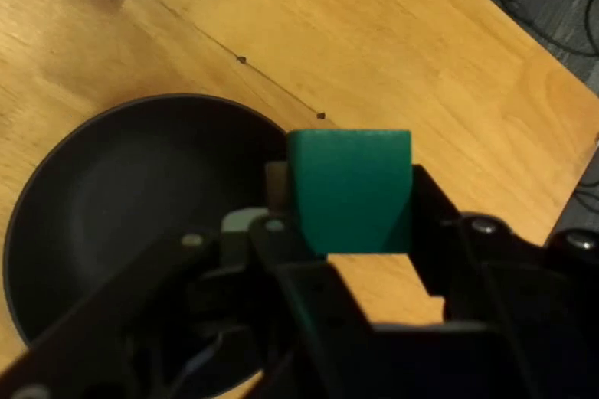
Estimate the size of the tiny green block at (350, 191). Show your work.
Actual size ≈ 3.3 cm
Opposite edges: (349, 130), (351, 252)
Size in pixels = √((351 - 349)² + (252 - 130)²) = 122 px
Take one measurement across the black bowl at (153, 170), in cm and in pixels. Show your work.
Actual size ≈ 14.3 cm
Opposite edges: (5, 263), (258, 114)
Size in pixels = √((258 - 5)² + (263 - 114)²) = 294 px
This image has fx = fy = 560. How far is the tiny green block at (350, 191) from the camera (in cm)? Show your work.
Distance from the camera = focal length · actual size / size in pixels = 560 · 3.3 / 122 = 15.1 cm
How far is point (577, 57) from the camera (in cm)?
160.2
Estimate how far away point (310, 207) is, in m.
0.149
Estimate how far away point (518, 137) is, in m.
0.439
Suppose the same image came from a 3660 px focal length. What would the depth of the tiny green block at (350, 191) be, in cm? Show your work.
Distance from the camera = focal length · actual size / size in pixels = 3660 · 3.3 / 122 = 99.0 cm
